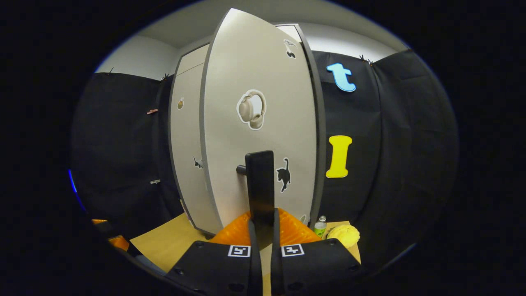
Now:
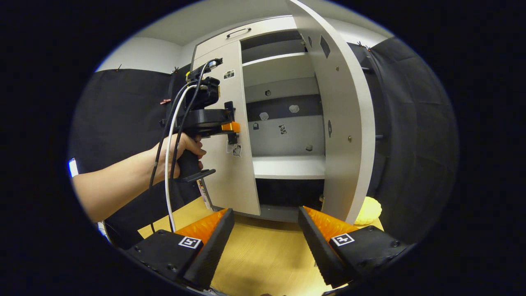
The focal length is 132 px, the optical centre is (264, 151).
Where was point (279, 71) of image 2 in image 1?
hidden
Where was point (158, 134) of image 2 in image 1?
[144, 146]
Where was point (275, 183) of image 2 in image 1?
hidden
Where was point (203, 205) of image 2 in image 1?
[187, 222]
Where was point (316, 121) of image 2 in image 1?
hidden
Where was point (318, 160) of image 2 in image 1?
hidden
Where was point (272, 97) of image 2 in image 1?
hidden
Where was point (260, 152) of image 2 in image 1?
hidden
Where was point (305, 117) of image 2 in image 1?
hidden
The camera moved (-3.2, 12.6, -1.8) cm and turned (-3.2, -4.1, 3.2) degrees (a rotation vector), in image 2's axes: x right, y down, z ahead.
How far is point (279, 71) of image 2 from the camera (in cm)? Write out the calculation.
Match in image 1: hidden, so can't triangulate
Estimated depth: about 48.1 cm
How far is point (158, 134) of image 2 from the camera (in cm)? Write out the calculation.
Match in image 1: (144, 146)
Lens distortion: too large to triangulate
Estimated depth: about 91.0 cm
